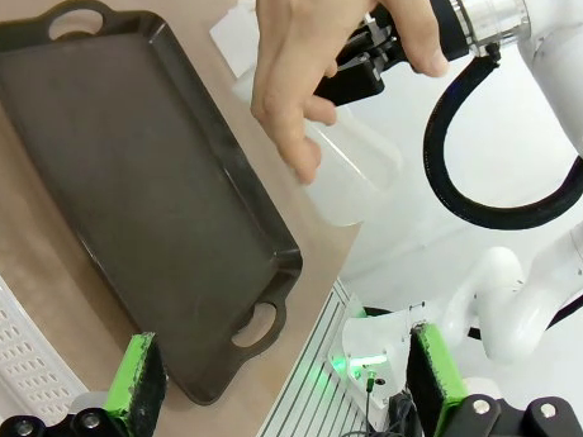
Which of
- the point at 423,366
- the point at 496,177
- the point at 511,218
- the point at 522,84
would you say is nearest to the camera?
the point at 423,366

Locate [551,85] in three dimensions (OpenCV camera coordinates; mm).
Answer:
(223, -111, 337)

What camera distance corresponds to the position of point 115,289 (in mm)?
349

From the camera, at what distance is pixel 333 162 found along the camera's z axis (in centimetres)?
40.7

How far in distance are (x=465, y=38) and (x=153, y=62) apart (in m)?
0.373

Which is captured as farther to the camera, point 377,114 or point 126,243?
point 377,114

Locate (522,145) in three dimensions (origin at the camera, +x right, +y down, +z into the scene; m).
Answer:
(0.746, -0.231, 1.341)

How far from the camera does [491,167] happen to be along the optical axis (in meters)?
1.412

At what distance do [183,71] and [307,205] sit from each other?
298 millimetres

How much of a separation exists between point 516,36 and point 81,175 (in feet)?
1.293

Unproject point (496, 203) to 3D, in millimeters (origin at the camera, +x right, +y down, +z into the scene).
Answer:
(694, -48, 1454)

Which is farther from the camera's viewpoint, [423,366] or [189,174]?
[189,174]

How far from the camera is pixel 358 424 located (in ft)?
2.946

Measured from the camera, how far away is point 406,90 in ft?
4.568

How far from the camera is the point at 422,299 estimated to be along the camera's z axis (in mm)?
1690

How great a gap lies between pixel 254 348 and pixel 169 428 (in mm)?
126

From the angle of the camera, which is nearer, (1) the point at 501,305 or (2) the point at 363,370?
(1) the point at 501,305

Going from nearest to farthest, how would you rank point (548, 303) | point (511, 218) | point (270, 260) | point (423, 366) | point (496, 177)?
1. point (423, 366)
2. point (511, 218)
3. point (270, 260)
4. point (548, 303)
5. point (496, 177)

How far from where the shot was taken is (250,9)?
0.666 m

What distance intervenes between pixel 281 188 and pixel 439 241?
1.054 metres

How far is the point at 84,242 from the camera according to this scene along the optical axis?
0.341 m

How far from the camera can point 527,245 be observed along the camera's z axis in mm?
1457

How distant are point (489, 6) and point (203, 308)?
381mm
